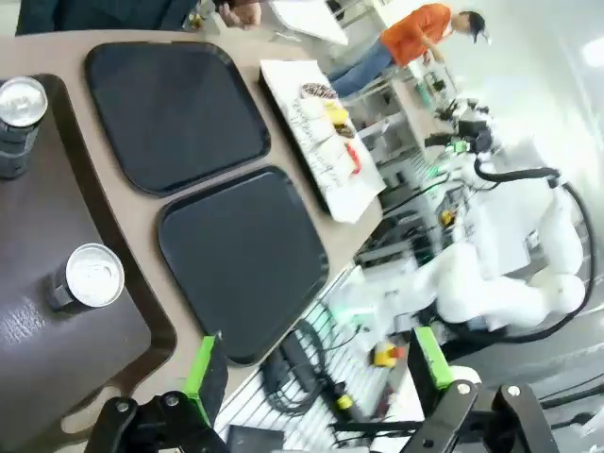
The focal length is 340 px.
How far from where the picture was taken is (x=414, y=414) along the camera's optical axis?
1020 millimetres

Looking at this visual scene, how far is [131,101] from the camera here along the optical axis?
0.43m

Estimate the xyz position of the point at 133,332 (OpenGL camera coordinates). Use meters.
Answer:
(-0.197, -0.119, -0.356)

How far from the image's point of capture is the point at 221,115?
1.900 feet

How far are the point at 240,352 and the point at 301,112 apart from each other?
51.2cm

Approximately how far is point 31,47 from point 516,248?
8.972 ft

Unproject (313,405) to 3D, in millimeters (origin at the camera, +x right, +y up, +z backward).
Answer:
(30, -435, -780)

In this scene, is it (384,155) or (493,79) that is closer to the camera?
(384,155)

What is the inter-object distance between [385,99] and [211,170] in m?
2.41

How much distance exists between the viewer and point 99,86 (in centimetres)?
39.3

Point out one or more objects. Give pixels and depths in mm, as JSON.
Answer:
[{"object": "black trays", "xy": [242, 260], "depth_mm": 531}]

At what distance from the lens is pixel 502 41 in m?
2.87

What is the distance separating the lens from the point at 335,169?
0.78 metres

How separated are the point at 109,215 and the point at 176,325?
16.1 centimetres

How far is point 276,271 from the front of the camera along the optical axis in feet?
1.93

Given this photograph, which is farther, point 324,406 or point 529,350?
point 529,350

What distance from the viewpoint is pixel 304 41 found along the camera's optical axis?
1041 mm

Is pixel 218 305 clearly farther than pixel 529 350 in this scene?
No
